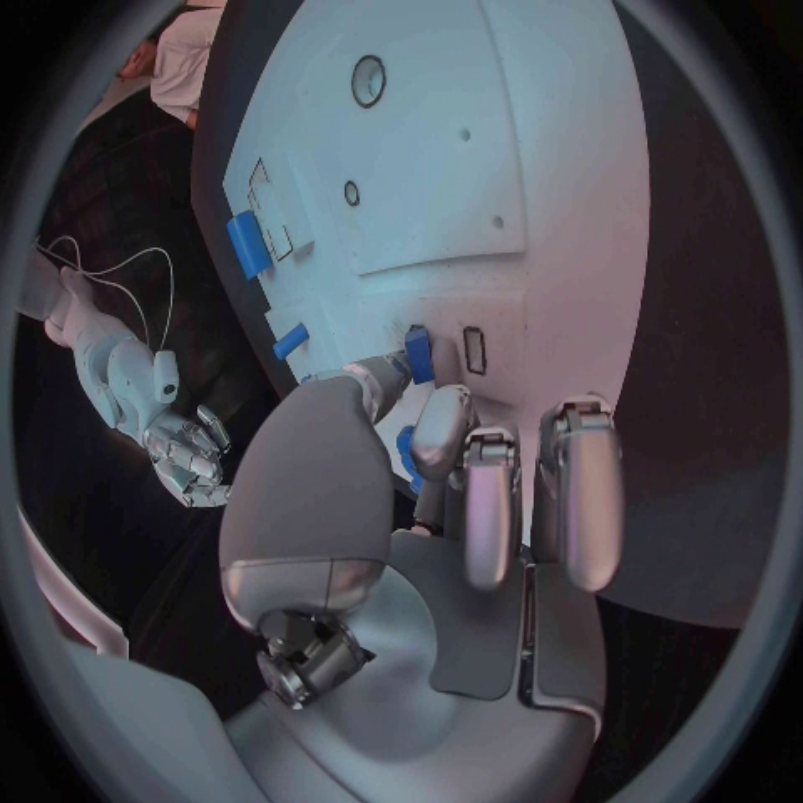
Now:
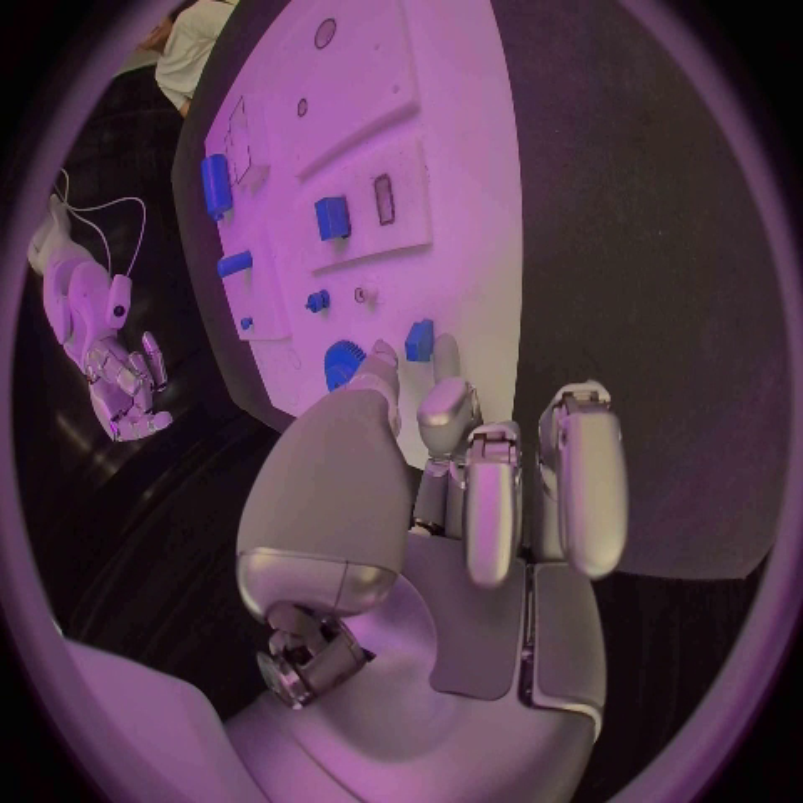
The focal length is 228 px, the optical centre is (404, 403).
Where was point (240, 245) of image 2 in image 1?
[290, 314]
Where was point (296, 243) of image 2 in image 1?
[361, 334]
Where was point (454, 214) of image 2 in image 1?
[548, 383]
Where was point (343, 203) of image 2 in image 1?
[424, 337]
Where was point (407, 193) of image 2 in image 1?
[502, 356]
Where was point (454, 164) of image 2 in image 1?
[558, 336]
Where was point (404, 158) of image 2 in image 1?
[502, 317]
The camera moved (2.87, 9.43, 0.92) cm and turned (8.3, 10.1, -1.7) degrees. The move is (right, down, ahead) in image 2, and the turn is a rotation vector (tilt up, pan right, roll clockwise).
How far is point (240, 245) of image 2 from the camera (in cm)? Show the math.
Match in image 1: (290, 314)
Lens distortion: too large to triangulate
Depth: about 19.7 cm
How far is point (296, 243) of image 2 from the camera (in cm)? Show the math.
Match in image 1: (361, 334)
Lens distortion: too large to triangulate
Depth: about 17.2 cm
